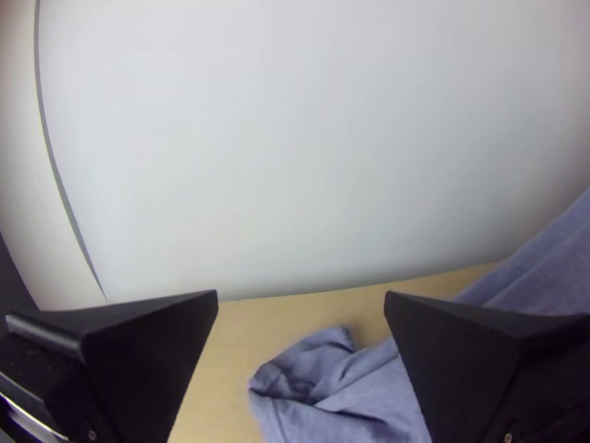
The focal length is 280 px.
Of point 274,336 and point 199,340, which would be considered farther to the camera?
point 274,336

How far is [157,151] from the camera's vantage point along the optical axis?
484mm

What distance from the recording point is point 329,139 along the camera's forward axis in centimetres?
45.3

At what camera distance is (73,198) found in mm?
547

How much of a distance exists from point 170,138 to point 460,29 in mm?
568

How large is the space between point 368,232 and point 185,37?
19.39 inches

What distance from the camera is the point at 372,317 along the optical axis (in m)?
0.353

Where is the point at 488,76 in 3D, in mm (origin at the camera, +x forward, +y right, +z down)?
(377, 352, -268)

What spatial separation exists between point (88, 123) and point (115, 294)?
453 mm

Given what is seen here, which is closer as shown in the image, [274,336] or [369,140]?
[274,336]

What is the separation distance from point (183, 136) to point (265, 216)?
21.1cm

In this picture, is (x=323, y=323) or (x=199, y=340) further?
(x=323, y=323)

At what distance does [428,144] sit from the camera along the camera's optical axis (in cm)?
44.1

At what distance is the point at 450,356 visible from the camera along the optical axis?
0.198 feet

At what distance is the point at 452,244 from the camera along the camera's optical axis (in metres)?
0.506

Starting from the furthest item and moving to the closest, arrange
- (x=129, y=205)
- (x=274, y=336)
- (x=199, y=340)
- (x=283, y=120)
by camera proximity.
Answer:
(x=129, y=205) → (x=283, y=120) → (x=274, y=336) → (x=199, y=340)

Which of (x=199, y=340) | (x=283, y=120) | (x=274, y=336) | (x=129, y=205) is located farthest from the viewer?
(x=129, y=205)

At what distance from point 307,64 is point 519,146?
0.440m

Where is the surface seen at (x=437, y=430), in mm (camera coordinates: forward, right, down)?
(59, 43, 62)

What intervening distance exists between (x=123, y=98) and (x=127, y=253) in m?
0.354

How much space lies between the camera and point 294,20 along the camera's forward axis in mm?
379

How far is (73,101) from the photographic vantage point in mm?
449

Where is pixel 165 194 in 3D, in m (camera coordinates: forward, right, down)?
(0.517, -0.257, -0.055)
